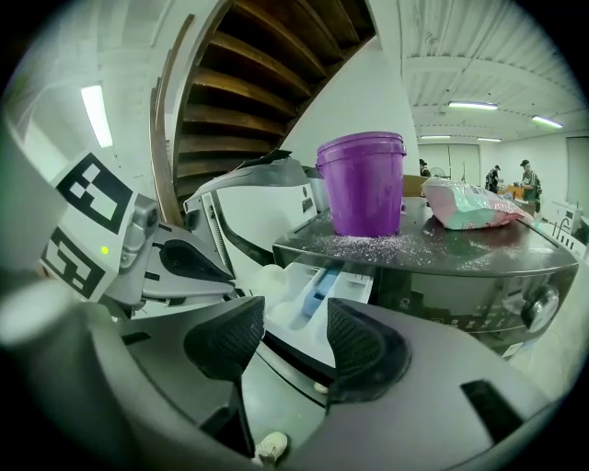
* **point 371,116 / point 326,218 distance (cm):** 152.8
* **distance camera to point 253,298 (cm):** 8.9
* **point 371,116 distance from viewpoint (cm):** 109.1
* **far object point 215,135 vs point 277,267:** point 215,135
